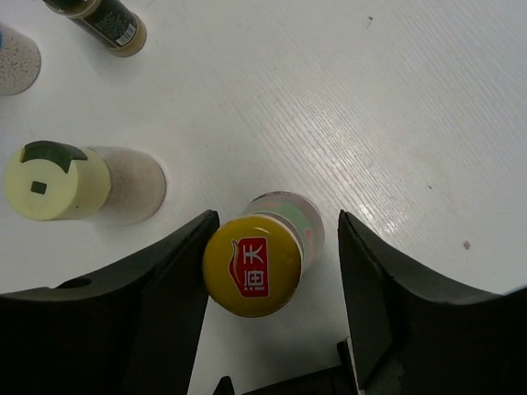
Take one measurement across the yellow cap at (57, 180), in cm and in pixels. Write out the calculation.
Actual span ≈ 4.4 cm
Edge pixels: (57, 143), (57, 219)
Span in pixels = 219 - 143 = 76 px
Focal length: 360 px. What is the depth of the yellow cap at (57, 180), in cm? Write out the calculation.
Distance from the camera = focal length · actual span / span in pixels = 360 · 4.4 / 76 = 20.8 cm
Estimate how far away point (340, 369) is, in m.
0.285
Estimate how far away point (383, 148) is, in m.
0.303
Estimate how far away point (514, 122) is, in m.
0.298
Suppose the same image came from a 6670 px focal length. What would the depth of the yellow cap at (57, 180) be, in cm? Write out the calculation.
Distance from the camera = focal length · actual span / span in pixels = 6670 · 4.4 / 76 = 386.2 cm
